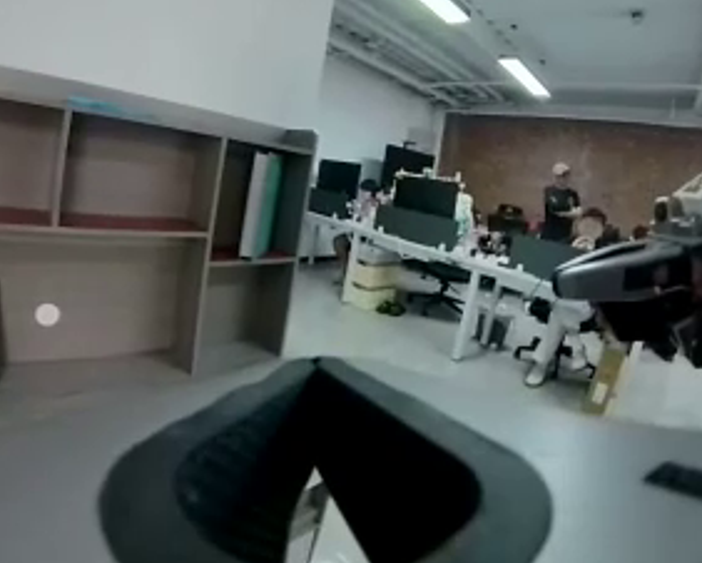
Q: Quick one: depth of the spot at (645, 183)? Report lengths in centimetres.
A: Its depth is about 409.2 centimetres.
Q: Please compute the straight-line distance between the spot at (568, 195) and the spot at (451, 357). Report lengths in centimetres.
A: It's about 265.0 centimetres.
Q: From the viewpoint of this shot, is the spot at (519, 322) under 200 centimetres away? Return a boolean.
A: false
